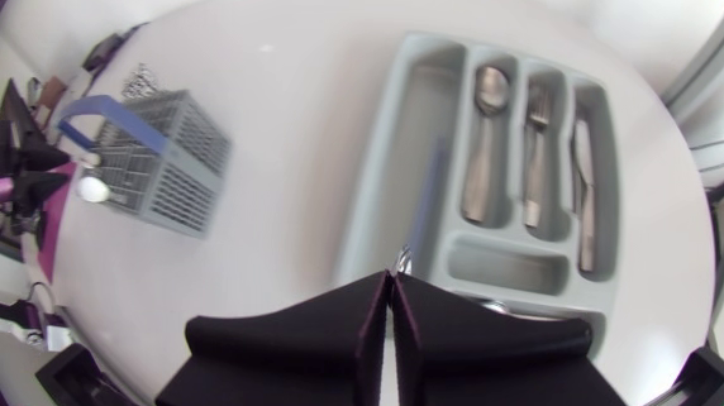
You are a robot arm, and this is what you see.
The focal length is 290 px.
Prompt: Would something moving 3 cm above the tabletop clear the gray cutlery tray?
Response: Nope.

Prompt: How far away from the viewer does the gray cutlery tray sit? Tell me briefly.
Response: 34.9 cm or so.

